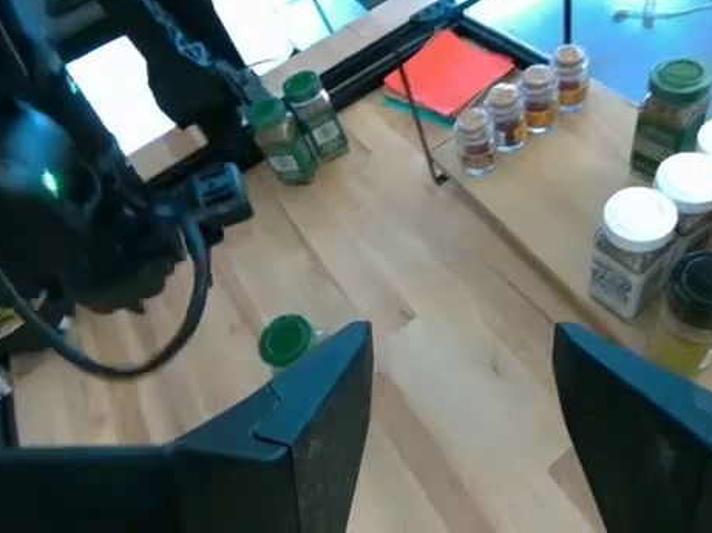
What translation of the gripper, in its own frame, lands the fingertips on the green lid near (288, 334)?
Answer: left 111 millimetres, down 134 millimetres, forward 241 millimetres
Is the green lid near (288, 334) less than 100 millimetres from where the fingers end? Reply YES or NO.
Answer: NO
